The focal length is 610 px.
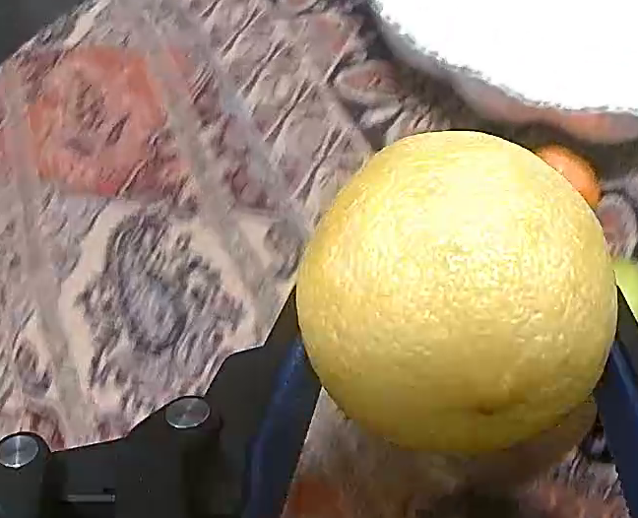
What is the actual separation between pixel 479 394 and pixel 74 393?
0.768ft

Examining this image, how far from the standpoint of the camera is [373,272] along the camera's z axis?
0.087 meters

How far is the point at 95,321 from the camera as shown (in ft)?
0.924

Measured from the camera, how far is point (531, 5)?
13.65 inches

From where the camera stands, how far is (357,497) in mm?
229

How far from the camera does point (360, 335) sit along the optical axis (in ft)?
0.282

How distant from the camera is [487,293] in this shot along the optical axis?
0.080 meters

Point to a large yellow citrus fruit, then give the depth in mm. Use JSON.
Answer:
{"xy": [458, 291], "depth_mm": 81}

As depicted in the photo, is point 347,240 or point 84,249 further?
point 84,249

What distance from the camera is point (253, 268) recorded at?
288mm

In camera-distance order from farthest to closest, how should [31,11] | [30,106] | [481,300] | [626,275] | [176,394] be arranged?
[31,11]
[30,106]
[176,394]
[626,275]
[481,300]

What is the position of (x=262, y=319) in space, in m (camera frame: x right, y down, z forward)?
(-0.026, 0.028, 0.274)

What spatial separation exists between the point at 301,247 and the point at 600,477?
0.170 m

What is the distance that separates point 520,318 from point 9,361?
0.896ft

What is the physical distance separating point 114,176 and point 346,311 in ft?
0.889

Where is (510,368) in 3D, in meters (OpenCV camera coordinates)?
(0.025, 0.016, 0.079)

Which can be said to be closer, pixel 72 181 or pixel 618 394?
pixel 618 394

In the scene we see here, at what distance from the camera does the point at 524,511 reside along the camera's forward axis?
216 millimetres
